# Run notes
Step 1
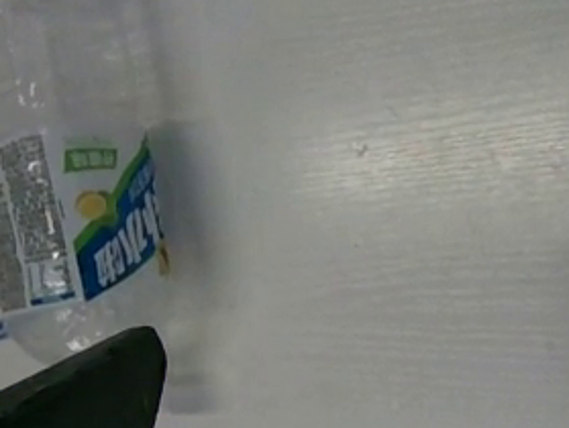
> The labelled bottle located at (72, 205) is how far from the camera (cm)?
Roughly 32.7 cm.
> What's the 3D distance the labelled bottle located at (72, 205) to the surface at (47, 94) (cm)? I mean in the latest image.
Roughly 4.6 cm.
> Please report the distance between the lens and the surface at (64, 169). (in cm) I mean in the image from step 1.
Roughly 32.7 cm.
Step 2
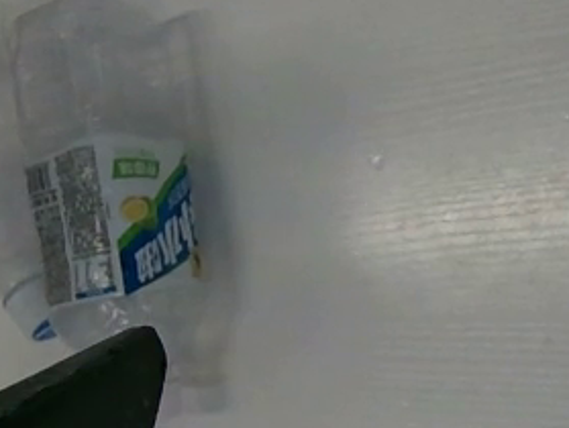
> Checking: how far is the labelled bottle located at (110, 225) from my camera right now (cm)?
Roughly 35.9 cm.
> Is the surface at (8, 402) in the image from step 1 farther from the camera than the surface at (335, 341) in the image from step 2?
No.
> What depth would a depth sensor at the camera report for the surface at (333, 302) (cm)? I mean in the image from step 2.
Roughly 36.5 cm.
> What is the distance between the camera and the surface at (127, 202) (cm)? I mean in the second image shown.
Roughly 36.2 cm.
